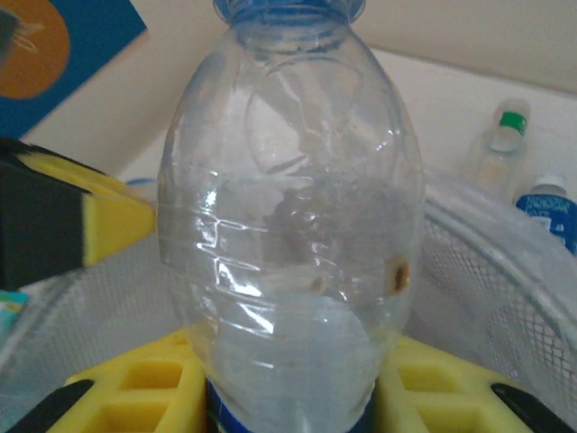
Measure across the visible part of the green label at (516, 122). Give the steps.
Actual size ≈ 3.0 cm
Edges: (501, 116), (525, 126)
Size in pixels = √((525 - 501)² + (126 - 116)²) = 26 px
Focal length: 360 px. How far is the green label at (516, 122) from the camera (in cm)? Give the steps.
Depth = focal length · actual size / size in pixels = 360 · 3.0 / 26 = 41.5 cm
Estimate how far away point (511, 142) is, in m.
0.425
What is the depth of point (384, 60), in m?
0.609
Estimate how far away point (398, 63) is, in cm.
59.7
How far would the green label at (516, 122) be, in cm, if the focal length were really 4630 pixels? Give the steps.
Depth = focal length · actual size / size in pixels = 4630 · 3.0 / 26 = 534.2 cm
